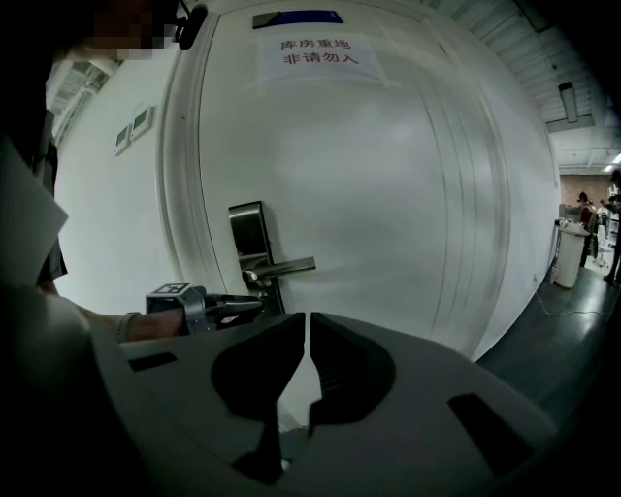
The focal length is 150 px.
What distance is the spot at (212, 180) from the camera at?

26.8 centimetres.

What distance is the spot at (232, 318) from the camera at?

20.5 centimetres.

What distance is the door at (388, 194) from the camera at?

28.7 centimetres.

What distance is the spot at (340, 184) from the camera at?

28.1 centimetres.

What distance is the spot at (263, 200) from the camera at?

28.2 centimetres.

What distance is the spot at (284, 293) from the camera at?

31.7 centimetres.

